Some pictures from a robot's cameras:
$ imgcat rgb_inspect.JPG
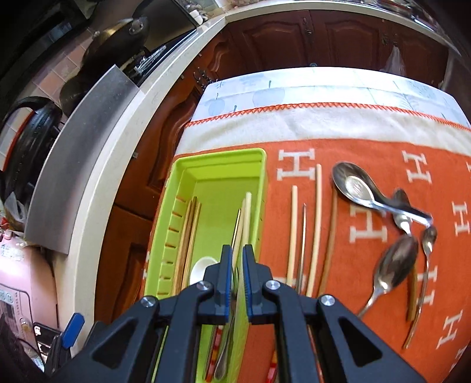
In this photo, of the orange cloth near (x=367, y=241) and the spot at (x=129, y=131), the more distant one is the spot at (x=129, y=131).
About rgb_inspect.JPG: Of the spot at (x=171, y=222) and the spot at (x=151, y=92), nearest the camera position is the spot at (x=171, y=222).
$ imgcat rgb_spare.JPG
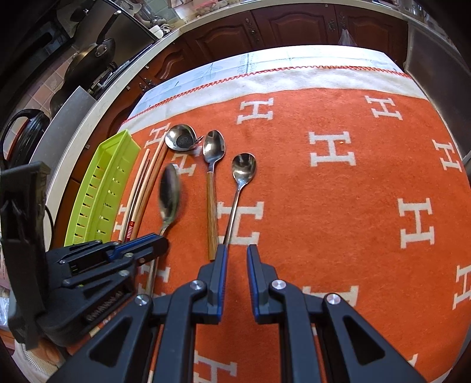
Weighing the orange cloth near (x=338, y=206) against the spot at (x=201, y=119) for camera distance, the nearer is the orange cloth near (x=338, y=206).
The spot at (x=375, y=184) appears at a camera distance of 126 mm.
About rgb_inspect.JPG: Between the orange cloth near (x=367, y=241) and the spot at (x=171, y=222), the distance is 222 mm.
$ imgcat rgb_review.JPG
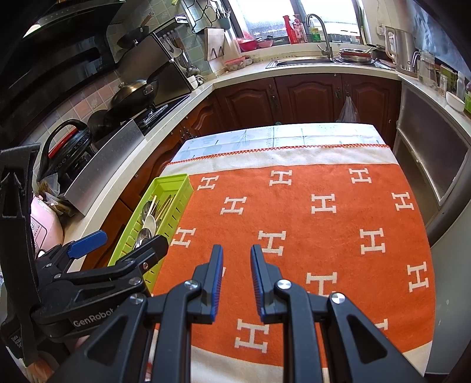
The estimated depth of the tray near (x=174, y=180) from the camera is 433 mm.
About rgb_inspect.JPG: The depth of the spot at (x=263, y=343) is 146 mm.
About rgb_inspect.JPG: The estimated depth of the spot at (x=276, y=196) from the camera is 201 mm.
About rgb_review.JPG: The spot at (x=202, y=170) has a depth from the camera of 473 mm.
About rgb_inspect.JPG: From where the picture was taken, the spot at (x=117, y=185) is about 229 mm away.
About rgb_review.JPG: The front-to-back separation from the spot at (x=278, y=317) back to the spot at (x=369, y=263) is 140 mm.
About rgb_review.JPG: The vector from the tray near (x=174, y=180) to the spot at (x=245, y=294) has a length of 319 mm.
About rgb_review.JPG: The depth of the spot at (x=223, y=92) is 900 mm.
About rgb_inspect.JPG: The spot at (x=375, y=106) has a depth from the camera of 184 mm.
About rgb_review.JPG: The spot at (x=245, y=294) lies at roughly 243 mm from the camera.
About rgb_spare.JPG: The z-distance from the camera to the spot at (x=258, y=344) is 114 mm.
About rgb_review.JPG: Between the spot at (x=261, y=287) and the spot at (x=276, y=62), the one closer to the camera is the spot at (x=261, y=287).
